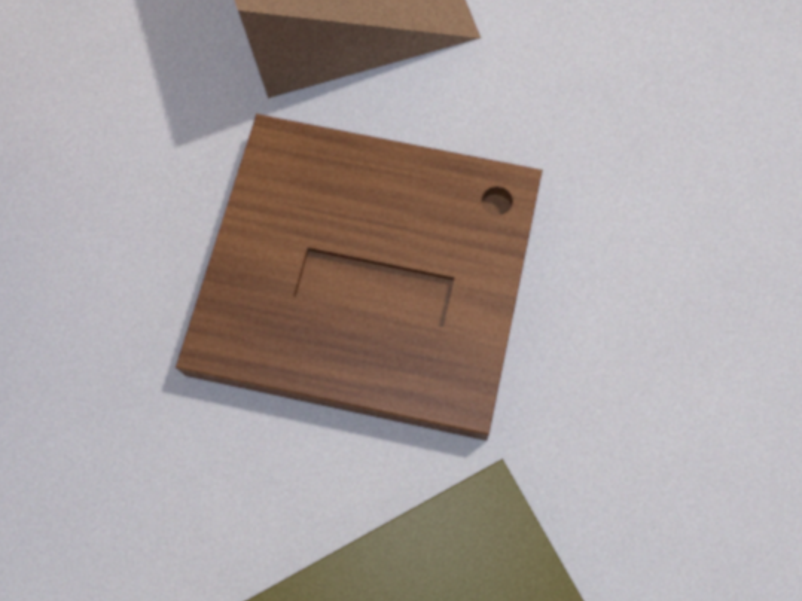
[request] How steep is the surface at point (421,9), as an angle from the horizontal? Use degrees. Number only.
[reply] 30
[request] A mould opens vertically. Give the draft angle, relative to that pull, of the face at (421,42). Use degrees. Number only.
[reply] 0
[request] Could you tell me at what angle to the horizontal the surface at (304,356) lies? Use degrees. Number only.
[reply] 0
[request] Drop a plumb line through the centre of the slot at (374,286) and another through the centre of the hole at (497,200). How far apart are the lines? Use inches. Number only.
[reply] 2
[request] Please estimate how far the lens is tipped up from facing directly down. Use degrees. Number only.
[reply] 20
